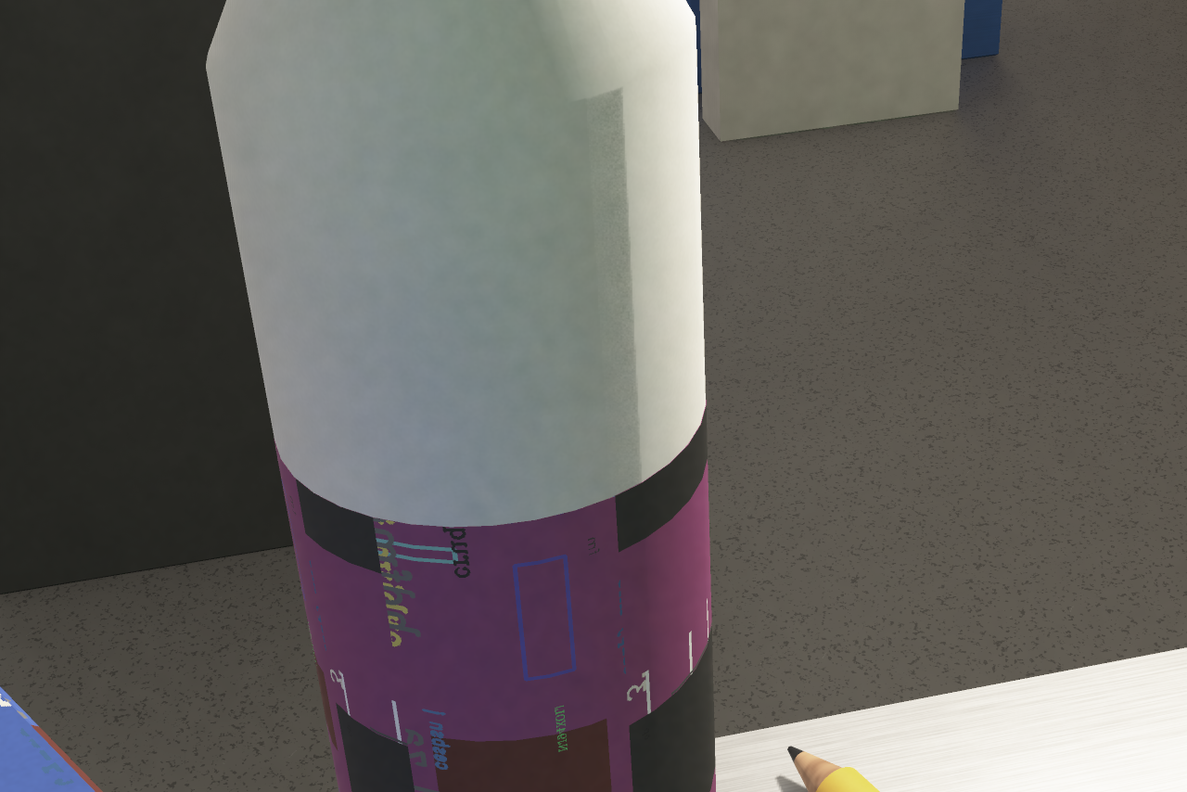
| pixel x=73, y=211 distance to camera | 4.8 feet |
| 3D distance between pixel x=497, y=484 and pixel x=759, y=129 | 7.6 feet |
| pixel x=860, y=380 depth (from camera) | 6.2 feet |
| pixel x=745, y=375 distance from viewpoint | 6.3 feet |
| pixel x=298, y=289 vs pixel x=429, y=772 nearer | pixel x=298, y=289 |
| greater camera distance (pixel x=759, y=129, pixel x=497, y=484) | pixel x=759, y=129 |
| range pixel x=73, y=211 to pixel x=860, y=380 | 3.0 feet |
